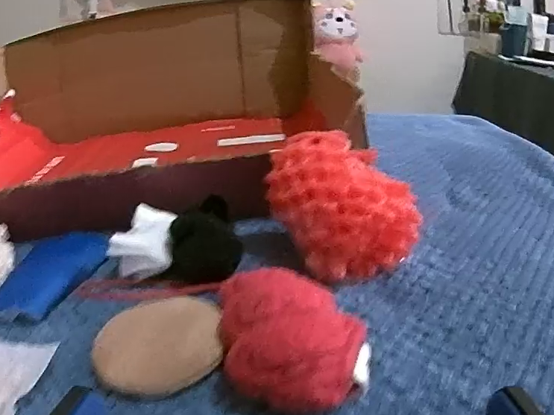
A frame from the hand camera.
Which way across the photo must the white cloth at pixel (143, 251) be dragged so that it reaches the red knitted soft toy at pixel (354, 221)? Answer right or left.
Right.

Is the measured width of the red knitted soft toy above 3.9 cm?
Yep.

